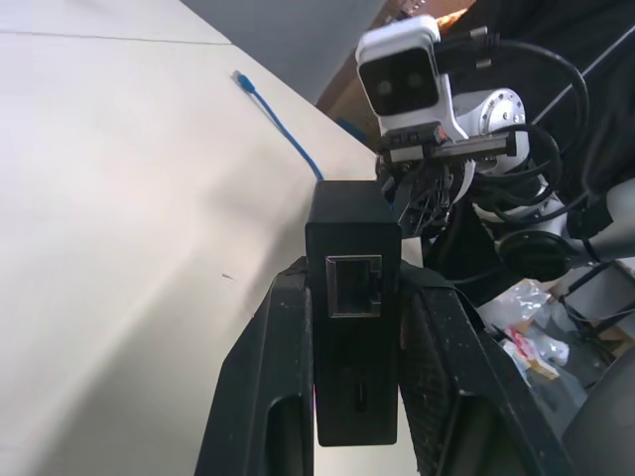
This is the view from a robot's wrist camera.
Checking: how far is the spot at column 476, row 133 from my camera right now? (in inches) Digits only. 12.0
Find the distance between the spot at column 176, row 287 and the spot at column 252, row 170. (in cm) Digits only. 18.7
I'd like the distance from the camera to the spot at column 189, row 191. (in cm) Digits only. 29.3
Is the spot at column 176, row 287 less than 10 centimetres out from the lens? no
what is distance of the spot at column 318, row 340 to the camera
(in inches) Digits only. 3.4
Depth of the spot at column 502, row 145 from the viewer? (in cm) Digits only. 20.9
